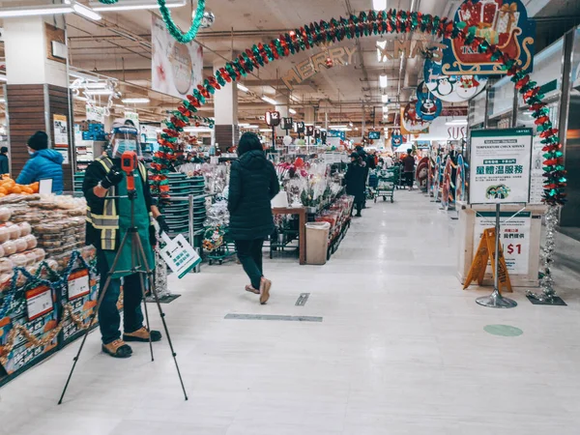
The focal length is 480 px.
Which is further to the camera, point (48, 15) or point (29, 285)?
point (48, 15)

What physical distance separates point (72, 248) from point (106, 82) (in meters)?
9.04

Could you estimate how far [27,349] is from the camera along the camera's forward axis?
3.16 m

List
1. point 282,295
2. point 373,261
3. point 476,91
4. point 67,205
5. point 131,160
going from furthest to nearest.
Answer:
point 476,91, point 373,261, point 282,295, point 67,205, point 131,160

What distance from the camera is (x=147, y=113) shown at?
29.4 meters

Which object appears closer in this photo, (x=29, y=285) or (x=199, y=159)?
(x=29, y=285)

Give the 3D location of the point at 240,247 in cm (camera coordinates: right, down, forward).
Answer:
(-48, 29, 464)

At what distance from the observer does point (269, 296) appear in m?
4.68

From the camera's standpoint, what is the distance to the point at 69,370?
10.4 ft

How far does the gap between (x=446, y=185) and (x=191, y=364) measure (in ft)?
33.2

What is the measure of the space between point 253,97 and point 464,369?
69.0ft

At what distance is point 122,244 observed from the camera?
3.03 meters

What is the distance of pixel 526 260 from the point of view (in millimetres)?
5016

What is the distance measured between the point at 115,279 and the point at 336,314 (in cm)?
192

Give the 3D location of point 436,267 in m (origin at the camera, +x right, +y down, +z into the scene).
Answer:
(1.84, 0.63, 6.05)

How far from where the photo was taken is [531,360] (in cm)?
328

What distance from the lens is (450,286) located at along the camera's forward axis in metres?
5.12

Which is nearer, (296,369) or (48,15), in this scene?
(296,369)

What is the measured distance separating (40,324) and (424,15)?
172 inches

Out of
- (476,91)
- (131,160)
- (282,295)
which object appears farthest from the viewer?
(476,91)

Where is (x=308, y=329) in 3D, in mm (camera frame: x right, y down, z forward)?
(153, 908, 3904)

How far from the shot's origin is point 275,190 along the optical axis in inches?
190

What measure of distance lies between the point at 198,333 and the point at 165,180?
5.05 ft
